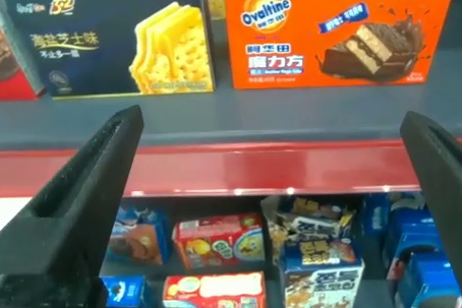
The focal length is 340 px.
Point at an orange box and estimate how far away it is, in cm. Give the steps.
Pixel: (342, 18)
Endpoints: (227, 28), (444, 17)
Size in pixels = √((444 - 227)² + (28 - 17)²) = 217 px
Actual size ≈ 17.5 cm
Distance from the camera = focal length × actual size / size in pixels = 340 × 17.5 / 217 = 27.4 cm
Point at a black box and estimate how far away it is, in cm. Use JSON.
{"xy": [108, 35], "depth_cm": 28.1}
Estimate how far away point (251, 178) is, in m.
0.265
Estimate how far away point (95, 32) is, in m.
0.280
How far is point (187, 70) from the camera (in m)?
0.301
